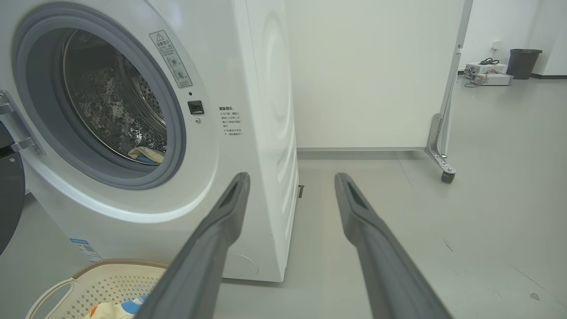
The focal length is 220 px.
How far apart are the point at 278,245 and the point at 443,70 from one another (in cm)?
87.8

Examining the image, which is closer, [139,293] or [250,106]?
[250,106]

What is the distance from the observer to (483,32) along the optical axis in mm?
2671

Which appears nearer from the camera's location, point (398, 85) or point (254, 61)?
point (254, 61)

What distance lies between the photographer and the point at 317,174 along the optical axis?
101.0 centimetres

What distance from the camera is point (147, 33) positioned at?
0.937 ft

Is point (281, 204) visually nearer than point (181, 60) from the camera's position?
No

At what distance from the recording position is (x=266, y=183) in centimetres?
38.1

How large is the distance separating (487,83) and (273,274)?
3.231 meters

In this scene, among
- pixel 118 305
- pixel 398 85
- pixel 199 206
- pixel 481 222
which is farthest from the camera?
pixel 398 85

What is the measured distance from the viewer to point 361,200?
3.79 inches

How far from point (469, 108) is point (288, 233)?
190.8 centimetres

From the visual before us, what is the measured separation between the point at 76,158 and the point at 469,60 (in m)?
4.138

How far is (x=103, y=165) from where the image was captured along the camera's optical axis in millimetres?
472

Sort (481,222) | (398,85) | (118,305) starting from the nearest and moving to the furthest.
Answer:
(118,305)
(481,222)
(398,85)

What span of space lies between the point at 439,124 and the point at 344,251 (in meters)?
0.698

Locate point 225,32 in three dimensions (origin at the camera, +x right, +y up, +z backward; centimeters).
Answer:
(-6.6, 17.3, -26.0)

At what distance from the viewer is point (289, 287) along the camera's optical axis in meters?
0.544

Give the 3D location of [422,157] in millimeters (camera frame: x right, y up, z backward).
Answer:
(693, 89, -1038)

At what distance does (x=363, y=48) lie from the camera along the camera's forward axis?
0.791 m

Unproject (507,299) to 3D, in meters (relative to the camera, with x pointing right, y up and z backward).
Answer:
(0.510, -0.278, -0.450)

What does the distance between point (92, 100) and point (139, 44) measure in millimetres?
284

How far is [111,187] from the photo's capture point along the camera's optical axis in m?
0.460
